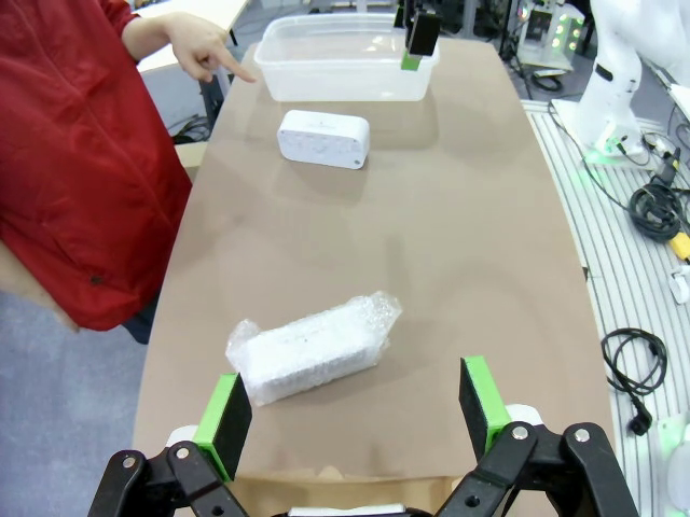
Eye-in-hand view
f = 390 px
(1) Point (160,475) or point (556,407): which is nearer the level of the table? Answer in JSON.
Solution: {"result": "point (556,407)"}
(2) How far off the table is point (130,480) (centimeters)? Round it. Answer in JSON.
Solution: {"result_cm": 35}
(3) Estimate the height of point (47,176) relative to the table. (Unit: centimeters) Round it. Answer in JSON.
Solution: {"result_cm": 18}
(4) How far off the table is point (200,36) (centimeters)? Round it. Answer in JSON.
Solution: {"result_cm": 20}
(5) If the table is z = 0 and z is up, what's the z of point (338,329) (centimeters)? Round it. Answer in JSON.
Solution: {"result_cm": 8}
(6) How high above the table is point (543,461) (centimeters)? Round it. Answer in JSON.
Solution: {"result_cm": 34}
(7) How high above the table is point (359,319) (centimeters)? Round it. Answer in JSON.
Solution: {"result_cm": 8}
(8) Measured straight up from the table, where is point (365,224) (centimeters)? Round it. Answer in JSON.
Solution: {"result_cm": 0}
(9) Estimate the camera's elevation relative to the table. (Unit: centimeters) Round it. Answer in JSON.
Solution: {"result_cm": 45}
